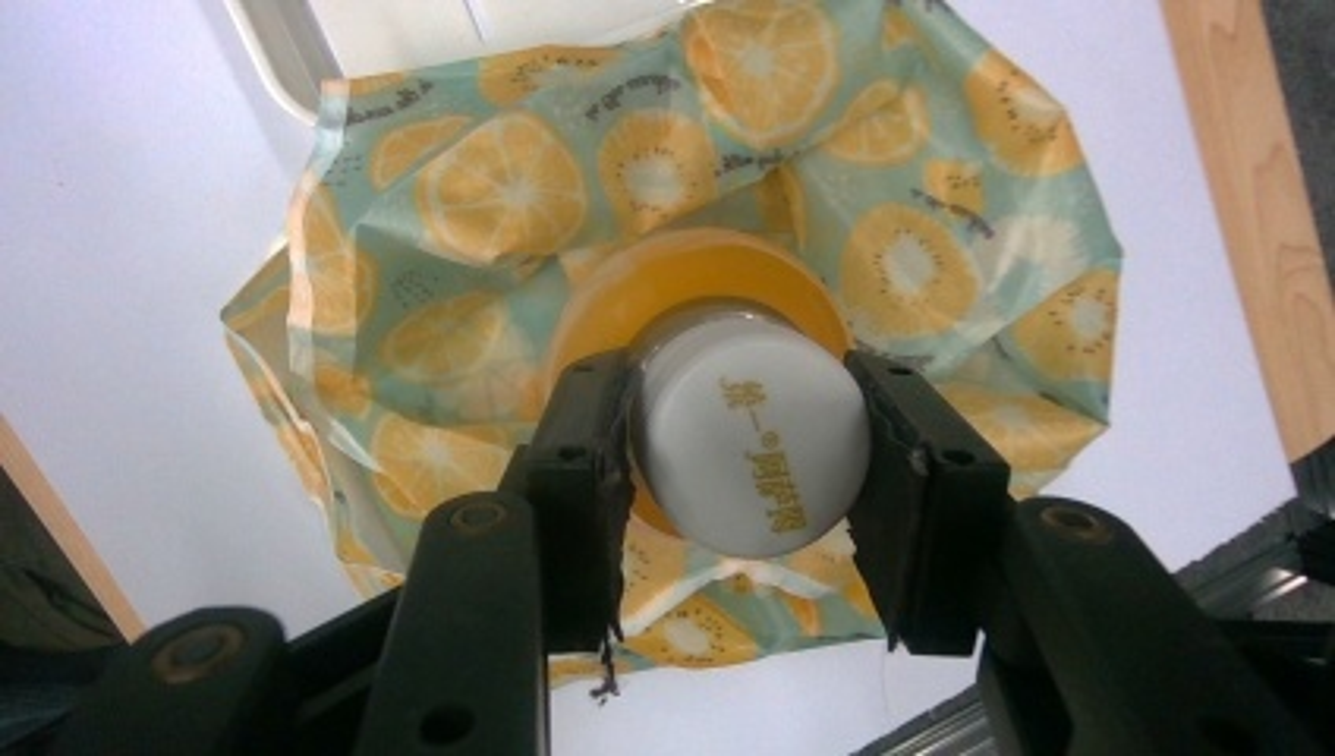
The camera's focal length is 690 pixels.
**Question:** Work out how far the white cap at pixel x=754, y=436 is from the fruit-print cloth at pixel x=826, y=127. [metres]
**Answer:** 0.171 metres

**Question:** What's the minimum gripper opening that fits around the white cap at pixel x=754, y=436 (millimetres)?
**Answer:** Something like 31 millimetres.

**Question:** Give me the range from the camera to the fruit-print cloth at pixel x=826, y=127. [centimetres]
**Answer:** Looks like 22.8 centimetres.

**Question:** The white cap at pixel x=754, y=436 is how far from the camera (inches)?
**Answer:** 3.5 inches, roughly.

